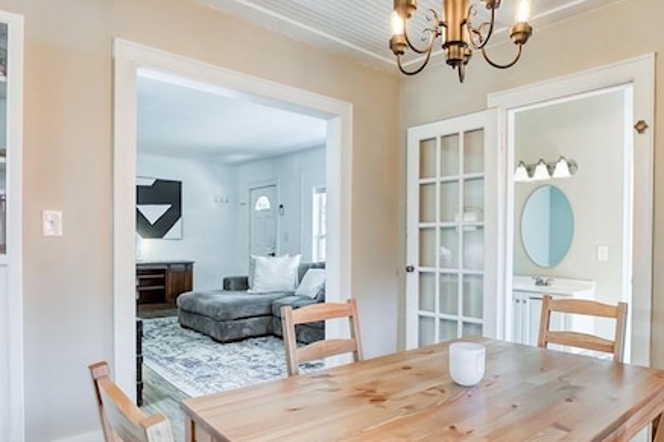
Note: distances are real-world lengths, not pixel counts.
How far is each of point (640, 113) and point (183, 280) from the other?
22.3ft

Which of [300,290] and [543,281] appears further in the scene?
[300,290]

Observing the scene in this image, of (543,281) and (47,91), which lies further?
(543,281)

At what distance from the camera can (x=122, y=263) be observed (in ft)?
8.13

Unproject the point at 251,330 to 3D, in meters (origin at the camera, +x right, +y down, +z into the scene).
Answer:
(-0.89, 1.23, 5.13)

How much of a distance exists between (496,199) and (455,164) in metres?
0.48

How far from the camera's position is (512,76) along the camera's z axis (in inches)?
119

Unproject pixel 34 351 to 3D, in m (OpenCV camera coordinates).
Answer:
(-1.40, 0.63, 2.25)

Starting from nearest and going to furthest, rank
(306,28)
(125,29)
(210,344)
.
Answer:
1. (125,29)
2. (306,28)
3. (210,344)

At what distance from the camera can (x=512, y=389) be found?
4.27 feet

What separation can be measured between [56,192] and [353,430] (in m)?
2.00

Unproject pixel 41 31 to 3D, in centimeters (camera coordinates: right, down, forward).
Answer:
(-136, -89, 232)

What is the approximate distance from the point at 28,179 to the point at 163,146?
192 inches

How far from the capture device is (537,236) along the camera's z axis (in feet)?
14.3

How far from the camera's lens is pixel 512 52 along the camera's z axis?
9.82 ft

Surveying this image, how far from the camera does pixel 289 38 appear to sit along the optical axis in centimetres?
321

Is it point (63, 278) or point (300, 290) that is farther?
point (300, 290)

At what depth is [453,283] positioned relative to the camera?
3354mm

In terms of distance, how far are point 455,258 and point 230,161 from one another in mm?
5672

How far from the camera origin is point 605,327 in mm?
3851

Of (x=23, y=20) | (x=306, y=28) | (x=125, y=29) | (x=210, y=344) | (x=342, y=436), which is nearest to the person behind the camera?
(x=342, y=436)

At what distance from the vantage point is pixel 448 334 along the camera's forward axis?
11.0 feet

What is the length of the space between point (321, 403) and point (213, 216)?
7.36 metres
